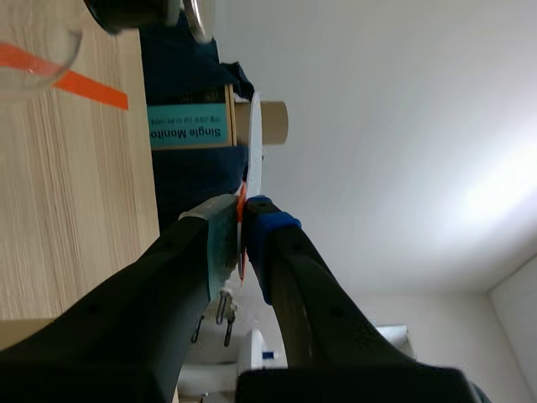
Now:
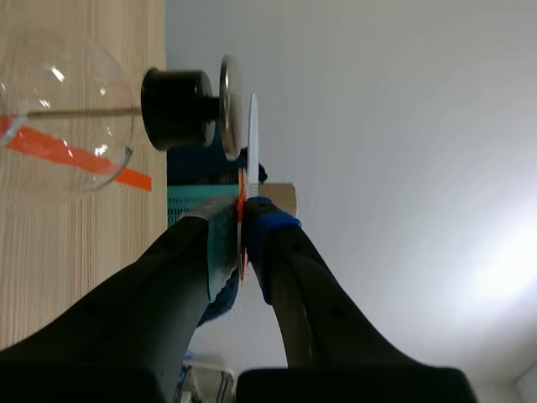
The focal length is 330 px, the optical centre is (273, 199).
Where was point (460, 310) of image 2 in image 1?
[447, 230]
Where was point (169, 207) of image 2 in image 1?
[151, 130]
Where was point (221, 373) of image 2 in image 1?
[220, 293]
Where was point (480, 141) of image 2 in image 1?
[485, 55]
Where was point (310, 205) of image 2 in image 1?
[302, 128]
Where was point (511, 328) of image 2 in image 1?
[492, 246]
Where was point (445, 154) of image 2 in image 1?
[446, 71]
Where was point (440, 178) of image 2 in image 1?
[439, 97]
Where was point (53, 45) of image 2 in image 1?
out of view
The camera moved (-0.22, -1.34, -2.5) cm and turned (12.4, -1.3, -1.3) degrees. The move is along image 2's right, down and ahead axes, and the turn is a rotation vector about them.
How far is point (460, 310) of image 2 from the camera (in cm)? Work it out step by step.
Match in image 1: (447, 230)
Lens distortion: small
Without the rotation = (447, 230) rotated by (-12.4, 1.3, 1.3) degrees = (464, 310)
Parallax in x = 464 − 460 = 4 px, too small to triangulate
Estimated depth ≈ 166.7 cm
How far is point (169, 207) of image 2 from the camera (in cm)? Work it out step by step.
Match in image 1: (151, 130)
Lens distortion: small
Without the rotation = (151, 130) rotated by (-12.4, 1.3, 1.3) degrees = (163, 200)
Parallax in y = 200 − 207 = -7 px, too small to triangulate
Estimated depth ≈ 55.6 cm
